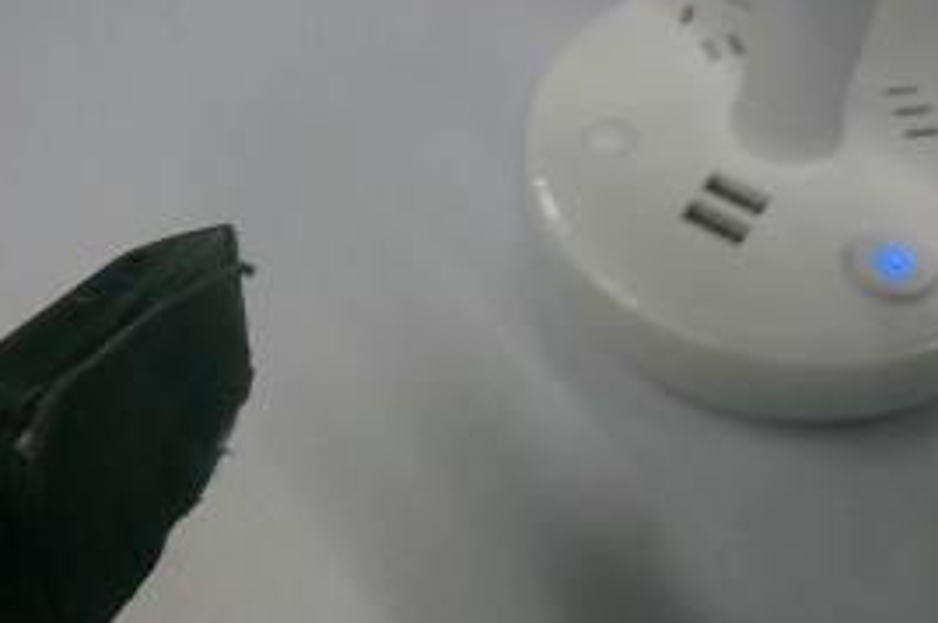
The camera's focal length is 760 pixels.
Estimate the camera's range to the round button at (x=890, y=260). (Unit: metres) 0.143 m
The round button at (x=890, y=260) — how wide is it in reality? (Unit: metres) 0.016 m
